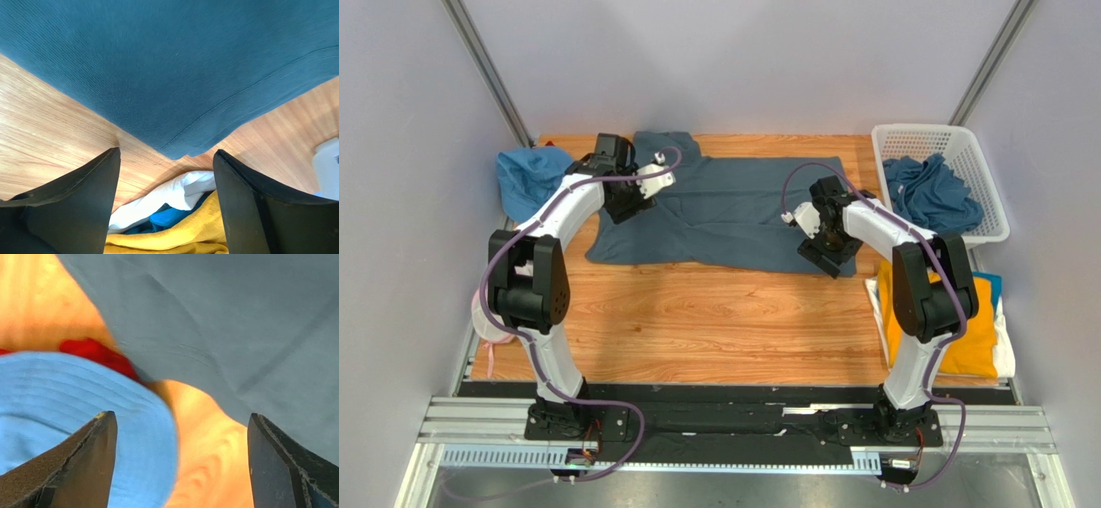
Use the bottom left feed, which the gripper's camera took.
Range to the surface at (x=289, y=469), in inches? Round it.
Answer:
4 in
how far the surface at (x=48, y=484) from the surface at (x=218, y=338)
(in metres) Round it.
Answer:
0.19 m
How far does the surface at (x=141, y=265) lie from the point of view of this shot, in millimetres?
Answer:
268 mm
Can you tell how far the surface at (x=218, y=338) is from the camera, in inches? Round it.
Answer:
10 in
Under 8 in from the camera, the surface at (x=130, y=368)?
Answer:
no
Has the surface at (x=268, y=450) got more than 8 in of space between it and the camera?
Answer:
no
